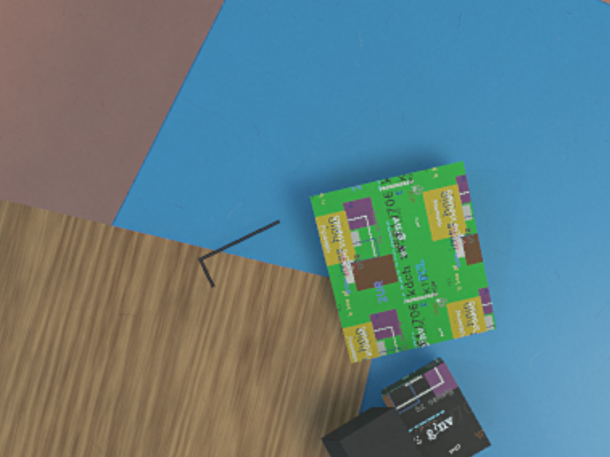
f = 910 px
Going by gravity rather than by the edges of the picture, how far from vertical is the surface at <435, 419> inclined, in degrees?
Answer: 90 deg
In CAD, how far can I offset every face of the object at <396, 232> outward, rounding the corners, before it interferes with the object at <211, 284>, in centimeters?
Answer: 3.1 cm
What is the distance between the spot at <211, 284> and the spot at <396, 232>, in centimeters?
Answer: 15.9 cm
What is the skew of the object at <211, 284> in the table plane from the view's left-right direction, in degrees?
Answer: 26 deg
